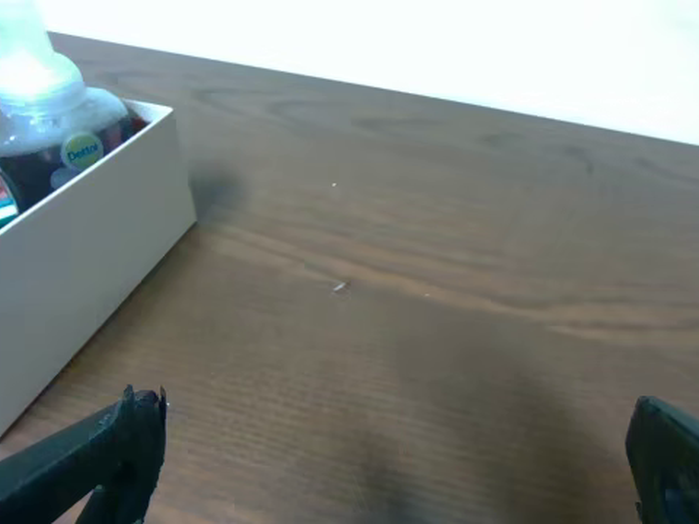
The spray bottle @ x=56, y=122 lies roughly 26.1 cm from the fingertips.
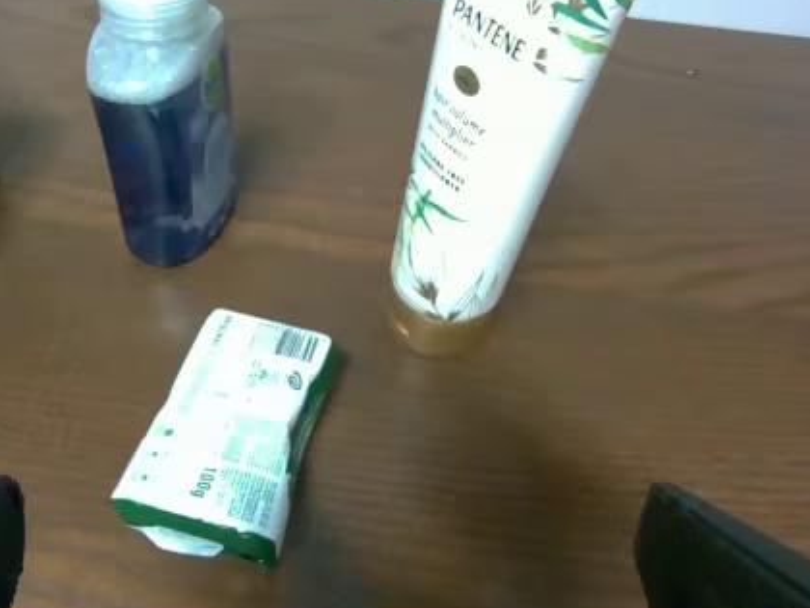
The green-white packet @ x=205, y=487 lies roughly 11.2 cm from the fingertips.
